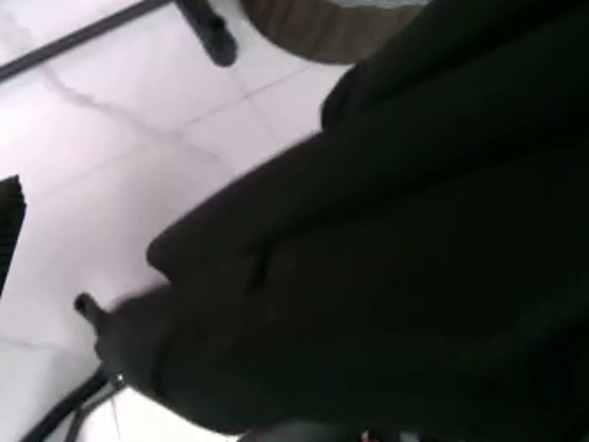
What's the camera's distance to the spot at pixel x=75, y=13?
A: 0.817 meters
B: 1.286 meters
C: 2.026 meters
A
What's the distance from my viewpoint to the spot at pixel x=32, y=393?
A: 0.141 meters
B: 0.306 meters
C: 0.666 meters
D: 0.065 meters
C
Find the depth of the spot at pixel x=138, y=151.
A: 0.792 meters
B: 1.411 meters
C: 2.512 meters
A
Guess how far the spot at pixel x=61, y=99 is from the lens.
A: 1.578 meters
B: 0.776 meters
B
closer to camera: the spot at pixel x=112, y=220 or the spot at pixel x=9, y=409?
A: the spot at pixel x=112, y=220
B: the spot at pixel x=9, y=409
B
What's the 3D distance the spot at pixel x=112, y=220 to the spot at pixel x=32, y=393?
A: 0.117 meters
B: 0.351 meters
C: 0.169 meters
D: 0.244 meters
D
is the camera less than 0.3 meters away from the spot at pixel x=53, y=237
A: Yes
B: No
B
